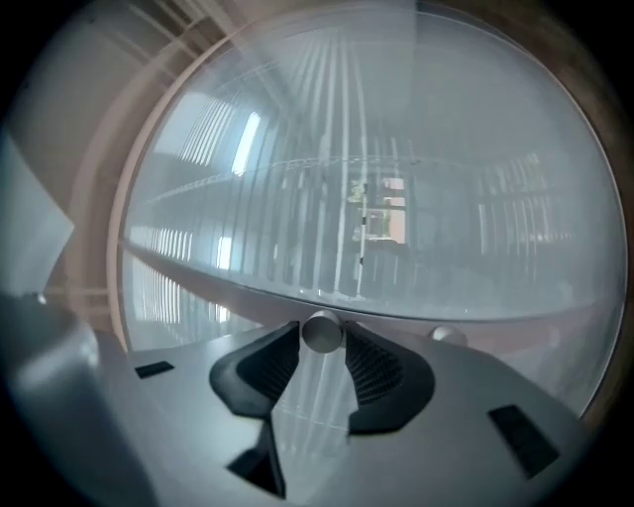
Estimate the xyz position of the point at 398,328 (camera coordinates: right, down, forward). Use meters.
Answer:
(0.064, 0.061, 0.102)

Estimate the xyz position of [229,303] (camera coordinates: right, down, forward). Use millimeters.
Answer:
(-99, 60, 149)

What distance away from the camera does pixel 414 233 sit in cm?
12.7

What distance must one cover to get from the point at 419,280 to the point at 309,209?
13.1cm

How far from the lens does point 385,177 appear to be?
0.456 feet

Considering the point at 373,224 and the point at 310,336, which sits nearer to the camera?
the point at 310,336

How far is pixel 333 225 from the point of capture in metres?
0.150

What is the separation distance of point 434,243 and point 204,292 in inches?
10.52

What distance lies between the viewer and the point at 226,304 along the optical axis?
15.0 cm

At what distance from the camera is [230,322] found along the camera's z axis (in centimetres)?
18.7

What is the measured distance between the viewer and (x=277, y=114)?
0.192m

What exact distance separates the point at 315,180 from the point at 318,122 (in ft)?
0.322

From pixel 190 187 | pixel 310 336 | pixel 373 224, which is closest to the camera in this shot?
pixel 310 336

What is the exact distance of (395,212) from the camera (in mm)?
133

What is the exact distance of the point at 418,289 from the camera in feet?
0.387

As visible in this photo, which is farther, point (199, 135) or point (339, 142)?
point (199, 135)

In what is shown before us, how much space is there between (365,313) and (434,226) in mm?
107

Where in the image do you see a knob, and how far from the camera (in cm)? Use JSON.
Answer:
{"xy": [322, 332], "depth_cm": 10.5}
